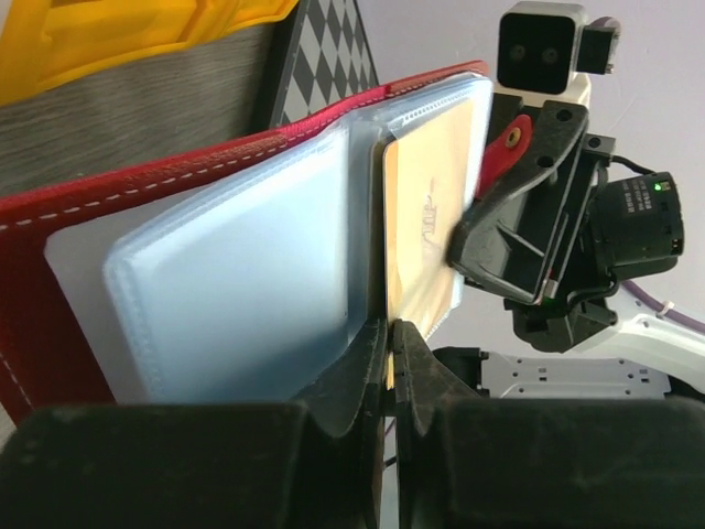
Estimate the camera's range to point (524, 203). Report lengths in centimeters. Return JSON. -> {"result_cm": 22.4}
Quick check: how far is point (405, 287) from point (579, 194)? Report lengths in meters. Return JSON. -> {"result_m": 0.147}
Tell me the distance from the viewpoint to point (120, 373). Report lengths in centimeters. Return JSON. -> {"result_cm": 8.7}
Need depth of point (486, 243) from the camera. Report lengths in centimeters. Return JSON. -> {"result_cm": 19.0}
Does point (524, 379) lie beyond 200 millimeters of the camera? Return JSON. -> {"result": true}
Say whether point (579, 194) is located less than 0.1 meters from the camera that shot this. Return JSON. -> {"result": false}
